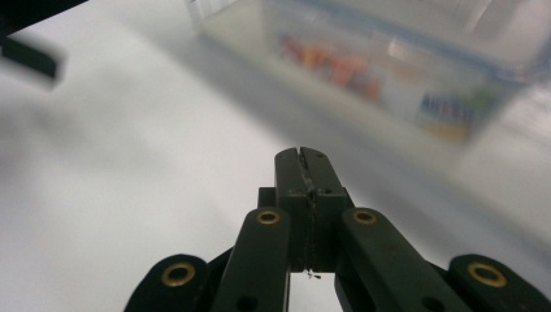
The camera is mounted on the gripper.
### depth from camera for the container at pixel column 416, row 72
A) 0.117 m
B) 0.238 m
B

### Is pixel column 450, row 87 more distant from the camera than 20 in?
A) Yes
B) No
B

